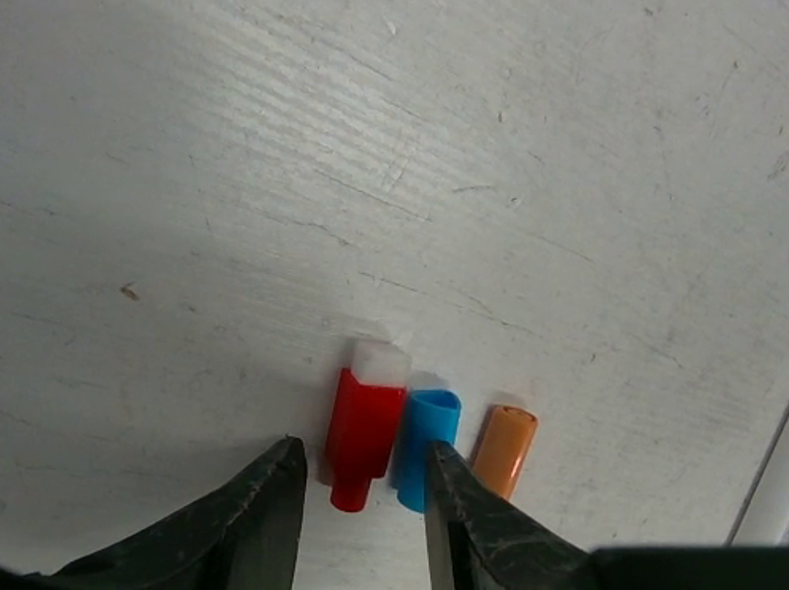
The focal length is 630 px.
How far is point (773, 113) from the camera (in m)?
0.162
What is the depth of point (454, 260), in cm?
14.7
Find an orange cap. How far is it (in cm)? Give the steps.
Position in the image: (510, 432)
Edges: (481, 441), (524, 457)
Span in the image = √((524 - 481)² + (457 - 441)²) = 46 px
Actual span ≈ 1.2 cm
Depth = focal length · actual span / span in the image = 630 · 1.2 / 46 = 16.4 cm
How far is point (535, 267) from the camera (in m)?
0.155
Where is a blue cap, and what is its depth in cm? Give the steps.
Position in the image: (432, 413)
Edges: (412, 510), (437, 389)
Span in the image = √((437 - 412)² + (510 - 389)²) = 124 px
Actual span ≈ 3.1 cm
Depth = focal length · actual span / span in the image = 630 · 3.1 / 124 = 15.8 cm
